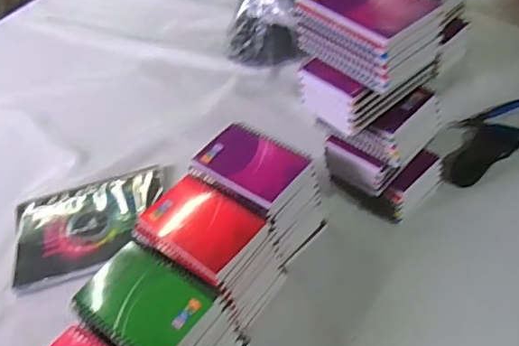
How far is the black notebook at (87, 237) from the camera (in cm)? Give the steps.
Edges: (16, 233), (162, 192)
Physical span ≈ 22.2 cm
Span in the image = √((162 - 16)² + (233 - 192)²) = 152 px
Focal length ≈ 520 px
Depth = focal length × physical span / span in the image = 520 × 22.2 / 152 = 75.9 cm
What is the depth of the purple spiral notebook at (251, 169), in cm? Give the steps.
Edges: (209, 142), (296, 189)
Physical span ≈ 11.9 cm
Span in the image = √((296 - 209)² + (189 - 142)²) = 99 px
Depth = focal length × physical span / span in the image = 520 × 11.9 / 99 = 62.5 cm
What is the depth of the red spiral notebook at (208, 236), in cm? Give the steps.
Edges: (156, 201), (239, 253)
Physical span ≈ 11.0 cm
Span in the image = √((239 - 156)² + (253 - 201)²) = 98 px
Depth = focal length × physical span / span in the image = 520 × 11.0 / 98 = 58.4 cm
